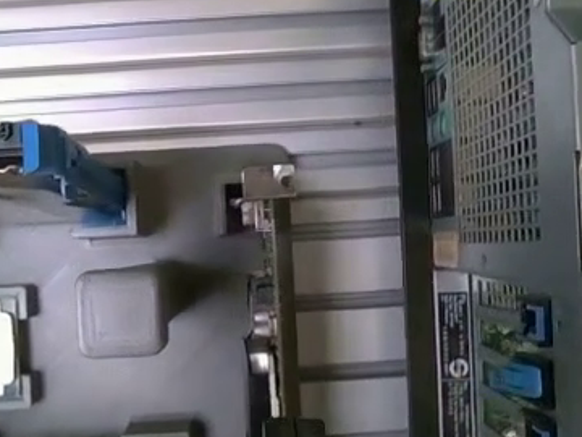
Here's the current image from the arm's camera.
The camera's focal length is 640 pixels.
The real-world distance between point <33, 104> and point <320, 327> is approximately 20.6 centimetres.
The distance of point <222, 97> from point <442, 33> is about 12.2 centimetres.
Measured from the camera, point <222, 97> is 36.0 centimetres away.
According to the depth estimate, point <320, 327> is 35.7 centimetres from the camera.
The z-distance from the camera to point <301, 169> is 36.2 centimetres.
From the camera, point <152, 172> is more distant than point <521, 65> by 11.8 centimetres.
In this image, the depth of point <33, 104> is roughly 35.3 centimetres.
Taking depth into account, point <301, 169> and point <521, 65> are 15.3 centimetres apart.
